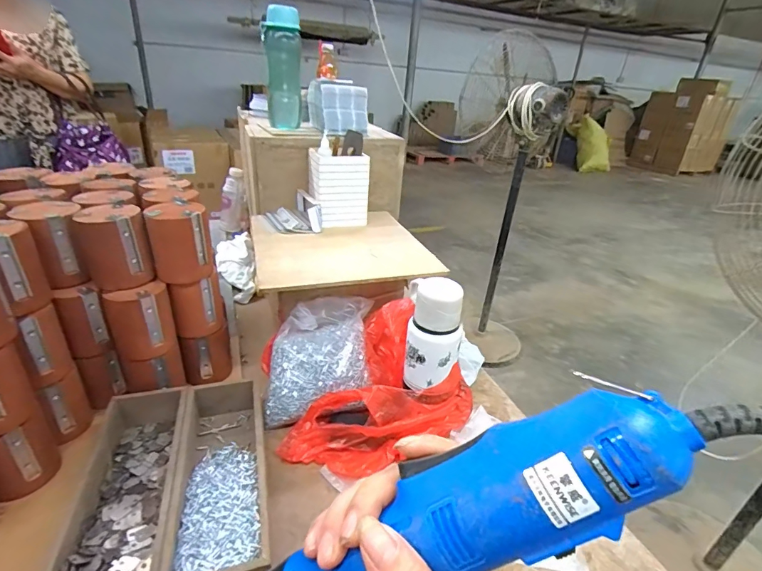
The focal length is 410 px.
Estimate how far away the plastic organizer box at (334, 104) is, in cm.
91.1
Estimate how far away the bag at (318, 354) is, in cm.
65.1
